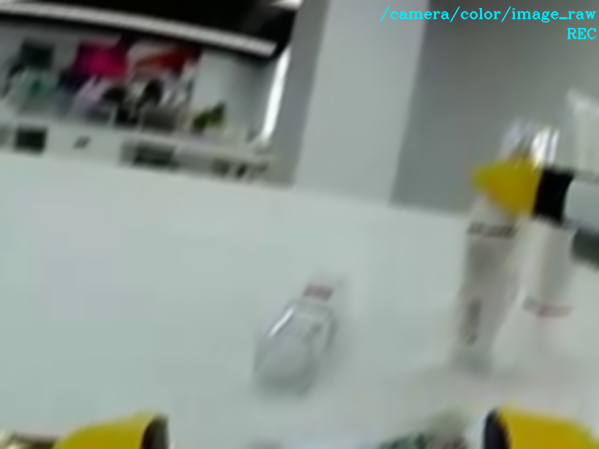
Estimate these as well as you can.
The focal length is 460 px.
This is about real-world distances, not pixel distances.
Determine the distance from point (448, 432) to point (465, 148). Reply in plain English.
~3.49 meters
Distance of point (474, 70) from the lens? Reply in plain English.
Somewhere near 3.33 meters.
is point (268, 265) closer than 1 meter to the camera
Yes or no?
yes
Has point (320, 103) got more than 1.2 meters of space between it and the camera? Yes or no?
yes
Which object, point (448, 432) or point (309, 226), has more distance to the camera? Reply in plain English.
Point (309, 226) is further.
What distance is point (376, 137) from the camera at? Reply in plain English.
Its depth is about 2.90 meters.
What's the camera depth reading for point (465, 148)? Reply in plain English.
It's about 3.38 meters away.
